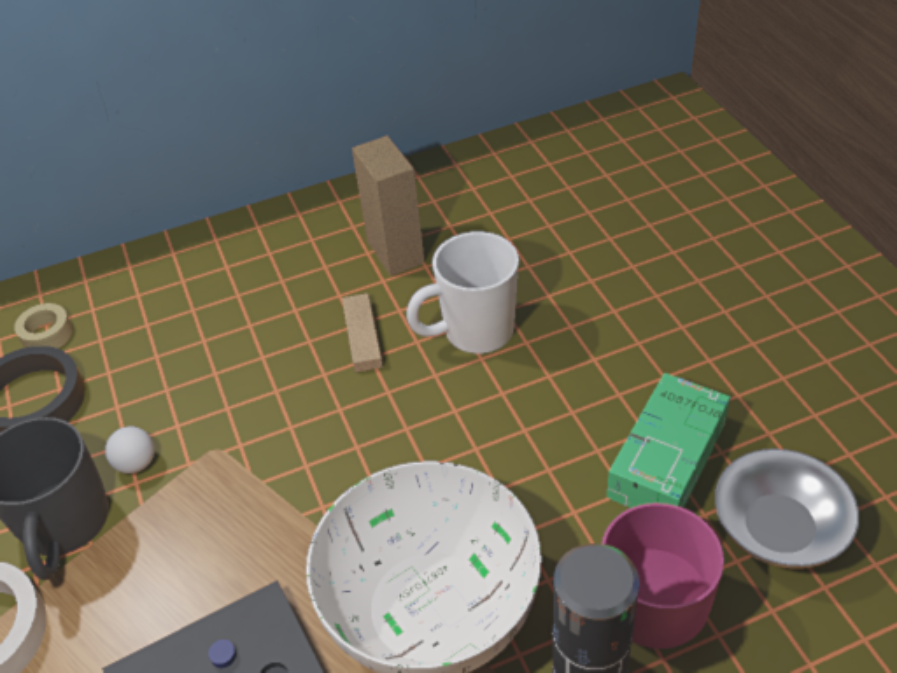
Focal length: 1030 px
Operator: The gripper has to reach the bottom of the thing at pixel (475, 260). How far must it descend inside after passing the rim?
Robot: roughly 8.0 centimetres
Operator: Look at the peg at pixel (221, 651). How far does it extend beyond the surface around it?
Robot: roughly 0.7 centimetres
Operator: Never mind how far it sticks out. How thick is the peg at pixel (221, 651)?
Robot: roughly 1.8 centimetres
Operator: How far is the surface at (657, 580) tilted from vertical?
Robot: roughly 90°
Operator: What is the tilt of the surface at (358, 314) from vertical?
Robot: roughly 90°
